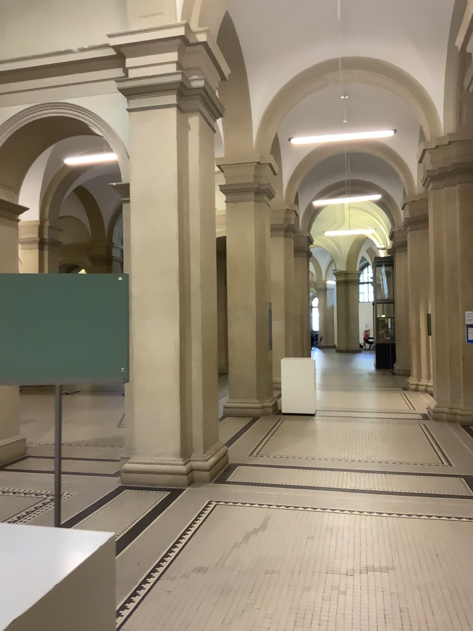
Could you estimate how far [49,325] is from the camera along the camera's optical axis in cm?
192

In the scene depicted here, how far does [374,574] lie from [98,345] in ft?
8.36

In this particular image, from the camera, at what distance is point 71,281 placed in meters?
1.93

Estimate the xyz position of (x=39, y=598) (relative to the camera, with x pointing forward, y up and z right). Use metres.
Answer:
(1.23, -0.68, -0.46)

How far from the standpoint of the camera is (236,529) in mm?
4105

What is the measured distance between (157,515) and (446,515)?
239cm

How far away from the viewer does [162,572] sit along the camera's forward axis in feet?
11.3

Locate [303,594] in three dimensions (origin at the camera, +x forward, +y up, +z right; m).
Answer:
(3.14, -1.70, 0.40)

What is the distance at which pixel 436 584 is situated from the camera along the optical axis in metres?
3.26

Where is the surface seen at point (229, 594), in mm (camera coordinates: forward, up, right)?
(3152, -1705, -38)

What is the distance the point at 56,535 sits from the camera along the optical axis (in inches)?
59.9

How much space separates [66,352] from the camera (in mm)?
1925

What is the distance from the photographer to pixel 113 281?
1.95 meters

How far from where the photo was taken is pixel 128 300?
200cm
